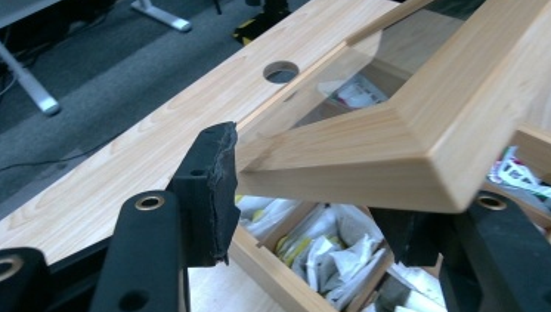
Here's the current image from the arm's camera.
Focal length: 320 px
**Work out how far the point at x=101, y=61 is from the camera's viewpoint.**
roughly 1.66 meters

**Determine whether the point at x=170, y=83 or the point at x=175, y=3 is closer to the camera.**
the point at x=170, y=83

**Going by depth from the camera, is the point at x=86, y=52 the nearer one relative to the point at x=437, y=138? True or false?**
false

